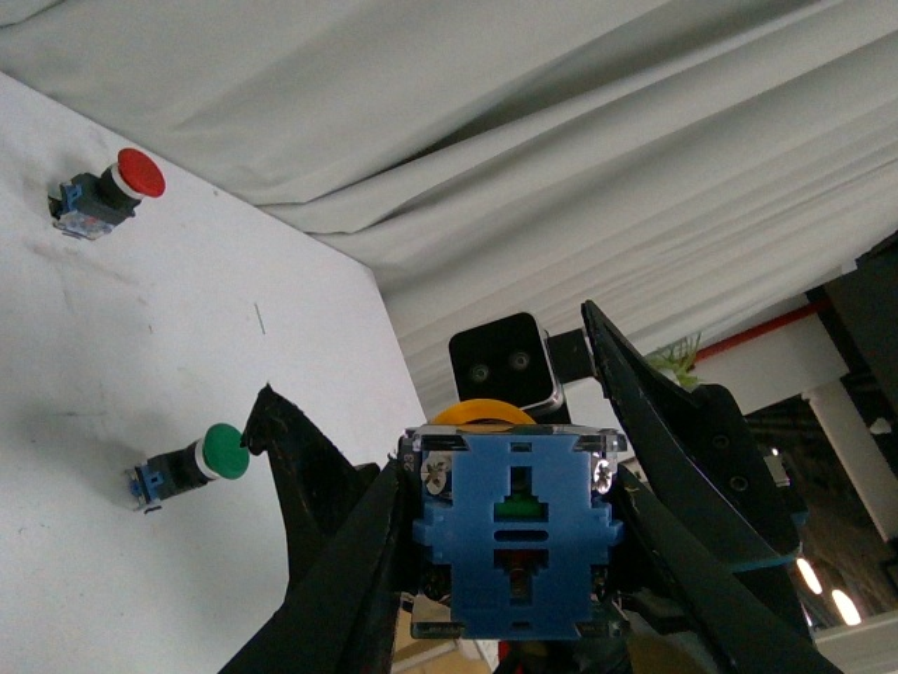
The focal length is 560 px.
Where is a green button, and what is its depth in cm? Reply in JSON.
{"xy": [226, 457], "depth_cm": 36.4}
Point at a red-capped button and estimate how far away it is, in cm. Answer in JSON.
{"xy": [138, 169], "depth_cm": 39.6}
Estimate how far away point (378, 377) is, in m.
0.814
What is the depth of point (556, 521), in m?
0.081
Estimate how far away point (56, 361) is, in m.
0.359
